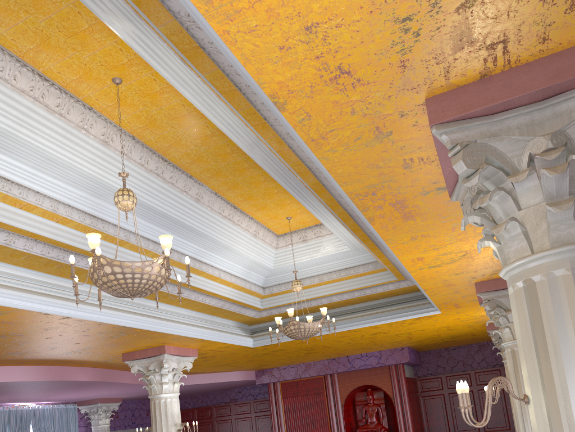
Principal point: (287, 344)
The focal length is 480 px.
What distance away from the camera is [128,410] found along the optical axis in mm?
18421

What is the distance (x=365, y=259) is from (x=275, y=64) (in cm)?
683

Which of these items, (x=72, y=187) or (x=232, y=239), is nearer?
(x=72, y=187)

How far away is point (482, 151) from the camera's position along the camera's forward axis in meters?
2.49

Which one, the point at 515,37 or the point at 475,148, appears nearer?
the point at 515,37

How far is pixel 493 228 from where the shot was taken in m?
2.57

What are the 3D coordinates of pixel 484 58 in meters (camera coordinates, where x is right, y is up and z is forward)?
(0.92, 1.34, 2.25)

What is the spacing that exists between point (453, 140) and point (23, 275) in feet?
17.2

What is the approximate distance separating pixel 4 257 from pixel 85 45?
2.52m

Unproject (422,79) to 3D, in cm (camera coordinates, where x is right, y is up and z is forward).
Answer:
(66, 130, 235)

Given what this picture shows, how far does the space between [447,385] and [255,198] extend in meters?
10.6

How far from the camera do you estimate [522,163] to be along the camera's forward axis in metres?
2.49

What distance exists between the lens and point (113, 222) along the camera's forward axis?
234 inches

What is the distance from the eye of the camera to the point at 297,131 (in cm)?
266

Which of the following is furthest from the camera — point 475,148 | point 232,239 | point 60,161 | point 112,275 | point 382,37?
point 232,239

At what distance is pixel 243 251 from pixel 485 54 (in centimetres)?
609

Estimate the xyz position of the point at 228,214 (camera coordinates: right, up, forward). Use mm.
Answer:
(-900, 1986, 7307)

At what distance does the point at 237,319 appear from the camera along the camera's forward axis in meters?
10.1

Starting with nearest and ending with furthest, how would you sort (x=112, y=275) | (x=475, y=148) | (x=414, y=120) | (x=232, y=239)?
(x=475, y=148) → (x=414, y=120) → (x=112, y=275) → (x=232, y=239)

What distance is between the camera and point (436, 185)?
11.6 feet

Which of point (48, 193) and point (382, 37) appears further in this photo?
point (48, 193)

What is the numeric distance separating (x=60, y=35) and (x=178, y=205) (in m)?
2.57

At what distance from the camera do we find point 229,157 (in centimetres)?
600
